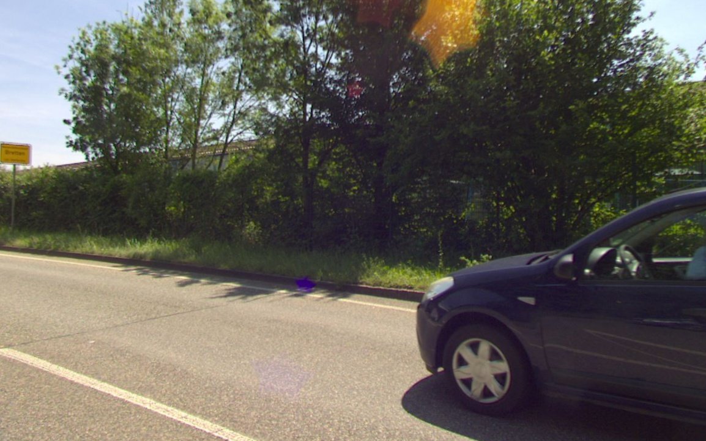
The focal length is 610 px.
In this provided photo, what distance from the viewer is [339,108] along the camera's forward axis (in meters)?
14.2

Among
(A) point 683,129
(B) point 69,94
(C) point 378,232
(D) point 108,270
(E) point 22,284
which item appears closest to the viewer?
(A) point 683,129

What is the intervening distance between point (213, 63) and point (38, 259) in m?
7.46

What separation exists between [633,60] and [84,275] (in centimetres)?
1086

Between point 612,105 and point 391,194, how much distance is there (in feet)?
20.3

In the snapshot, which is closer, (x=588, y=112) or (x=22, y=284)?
(x=22, y=284)

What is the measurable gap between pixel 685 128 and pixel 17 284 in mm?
11471

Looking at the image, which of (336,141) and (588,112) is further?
(336,141)

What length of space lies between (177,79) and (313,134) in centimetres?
661

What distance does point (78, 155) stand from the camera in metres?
21.1

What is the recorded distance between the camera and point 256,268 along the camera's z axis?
1085cm

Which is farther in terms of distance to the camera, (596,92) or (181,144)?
(181,144)

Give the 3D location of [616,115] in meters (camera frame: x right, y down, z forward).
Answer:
(4.67, -1.82, 10.96)

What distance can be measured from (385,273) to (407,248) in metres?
3.88

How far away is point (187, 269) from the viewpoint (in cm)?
1166

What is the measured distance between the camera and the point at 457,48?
1180cm

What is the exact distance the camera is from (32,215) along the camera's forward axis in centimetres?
2251

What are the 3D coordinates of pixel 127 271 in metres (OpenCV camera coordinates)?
(-4.56, 1.00, 12.24)

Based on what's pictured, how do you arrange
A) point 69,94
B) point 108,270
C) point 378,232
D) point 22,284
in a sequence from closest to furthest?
1. point 22,284
2. point 108,270
3. point 378,232
4. point 69,94

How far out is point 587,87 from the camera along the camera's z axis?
11.4 metres

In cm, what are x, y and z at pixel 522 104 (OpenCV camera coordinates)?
(308, -206, 1118)

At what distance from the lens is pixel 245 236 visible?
16.7m

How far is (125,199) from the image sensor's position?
19.6m
